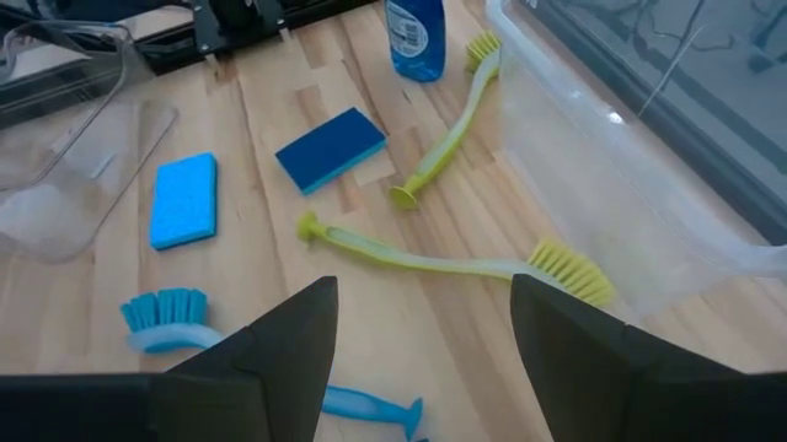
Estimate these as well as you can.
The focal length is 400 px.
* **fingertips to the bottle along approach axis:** 38.3 cm
